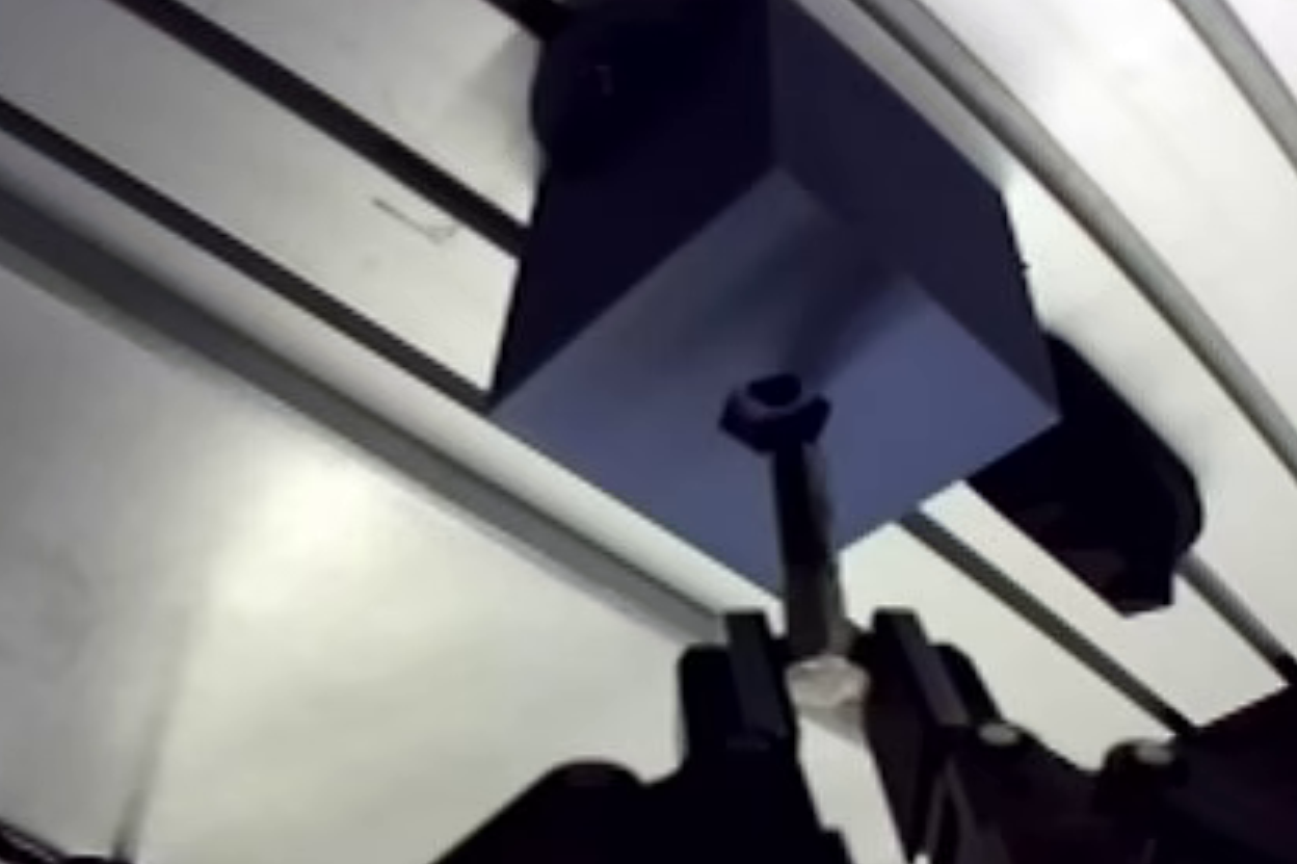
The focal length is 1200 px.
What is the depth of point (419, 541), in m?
0.345
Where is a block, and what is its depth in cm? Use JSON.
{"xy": [774, 266], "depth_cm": 18.5}
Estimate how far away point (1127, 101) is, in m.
0.224
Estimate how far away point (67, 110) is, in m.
0.247
